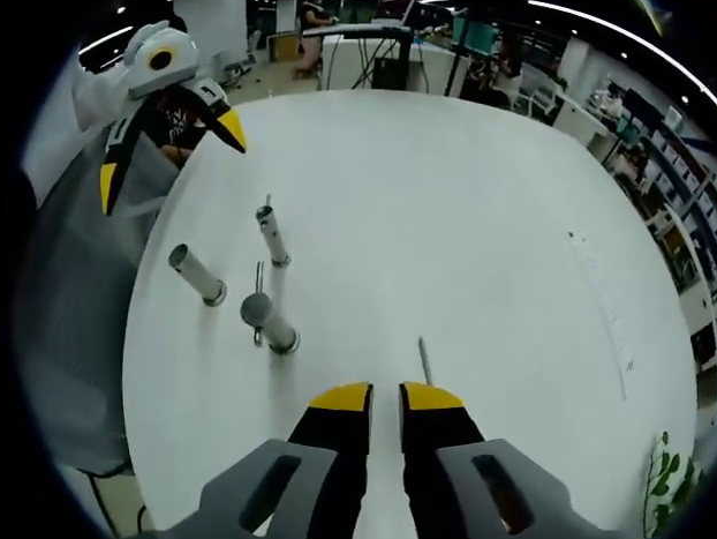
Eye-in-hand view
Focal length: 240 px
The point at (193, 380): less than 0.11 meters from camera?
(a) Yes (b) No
b
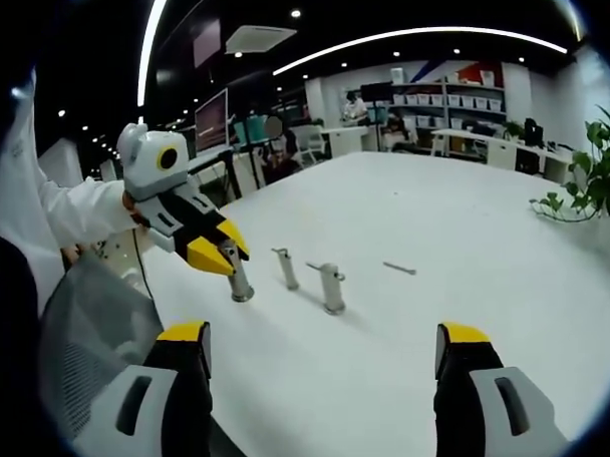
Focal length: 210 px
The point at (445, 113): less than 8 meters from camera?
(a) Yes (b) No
a
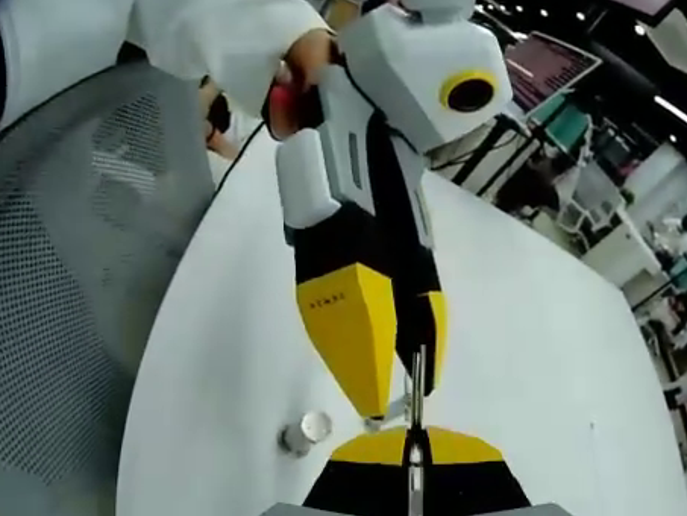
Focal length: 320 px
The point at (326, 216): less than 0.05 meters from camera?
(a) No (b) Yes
a
